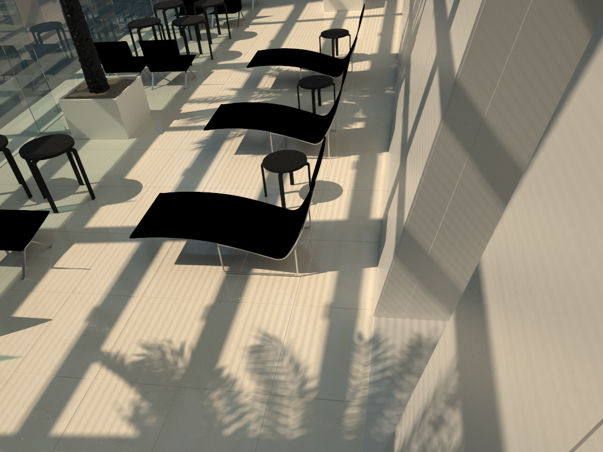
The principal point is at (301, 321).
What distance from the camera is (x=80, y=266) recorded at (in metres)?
5.93

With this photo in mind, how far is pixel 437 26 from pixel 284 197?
2.46 m

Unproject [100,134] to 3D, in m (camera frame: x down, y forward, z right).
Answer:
(-3.07, 8.42, -3.30)

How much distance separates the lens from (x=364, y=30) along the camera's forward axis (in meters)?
11.7

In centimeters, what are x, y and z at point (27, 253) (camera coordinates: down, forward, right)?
(-82, 620, -331)

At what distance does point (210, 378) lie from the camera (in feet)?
15.0

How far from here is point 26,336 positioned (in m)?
5.13

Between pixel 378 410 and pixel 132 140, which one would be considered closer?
pixel 378 410

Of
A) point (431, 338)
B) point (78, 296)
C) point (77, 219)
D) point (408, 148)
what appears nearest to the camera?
point (431, 338)

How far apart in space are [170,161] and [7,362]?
4045 millimetres

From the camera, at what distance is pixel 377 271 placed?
547cm

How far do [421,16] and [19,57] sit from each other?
19.9ft

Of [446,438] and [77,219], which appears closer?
[446,438]

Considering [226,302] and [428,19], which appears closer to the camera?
[226,302]

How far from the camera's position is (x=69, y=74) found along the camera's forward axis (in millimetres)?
9494

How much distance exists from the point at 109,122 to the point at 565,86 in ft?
23.2

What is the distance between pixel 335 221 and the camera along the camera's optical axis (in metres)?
6.20

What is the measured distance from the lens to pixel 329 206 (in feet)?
21.2

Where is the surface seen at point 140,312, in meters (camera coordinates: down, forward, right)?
(-0.10, 5.27, -1.65)

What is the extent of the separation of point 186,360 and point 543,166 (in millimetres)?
3750

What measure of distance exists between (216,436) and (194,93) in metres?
7.75

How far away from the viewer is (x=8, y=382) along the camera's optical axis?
4.71m

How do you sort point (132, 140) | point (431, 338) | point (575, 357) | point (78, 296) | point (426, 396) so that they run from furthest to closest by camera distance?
point (132, 140), point (78, 296), point (431, 338), point (426, 396), point (575, 357)
